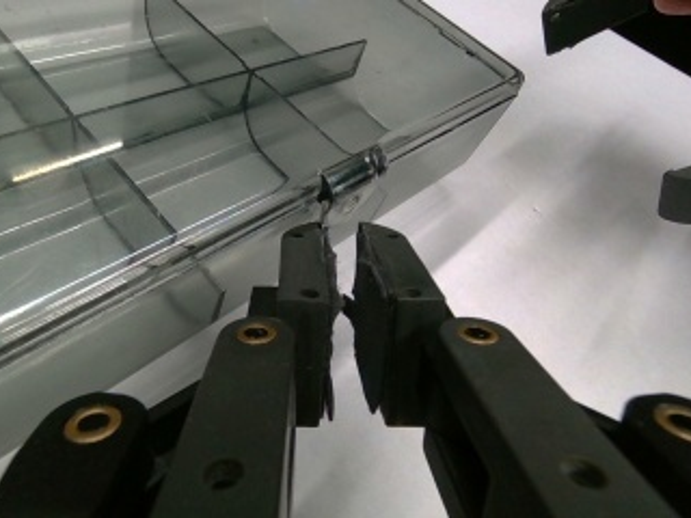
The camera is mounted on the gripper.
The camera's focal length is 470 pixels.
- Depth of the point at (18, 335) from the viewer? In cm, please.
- 6.0cm
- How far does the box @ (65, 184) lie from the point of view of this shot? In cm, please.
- 12.6cm
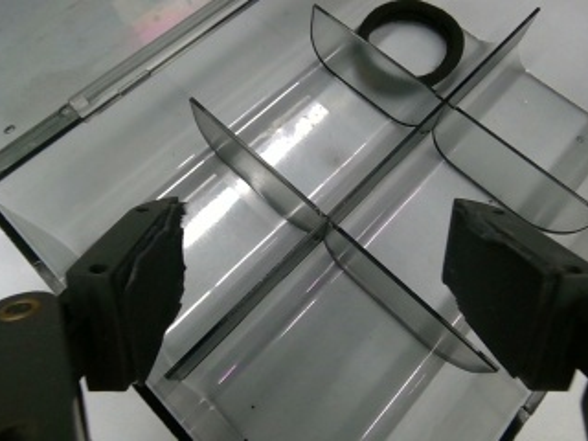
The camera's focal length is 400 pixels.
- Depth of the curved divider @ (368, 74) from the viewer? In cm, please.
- 14.8cm
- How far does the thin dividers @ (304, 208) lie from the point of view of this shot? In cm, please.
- 12.0cm
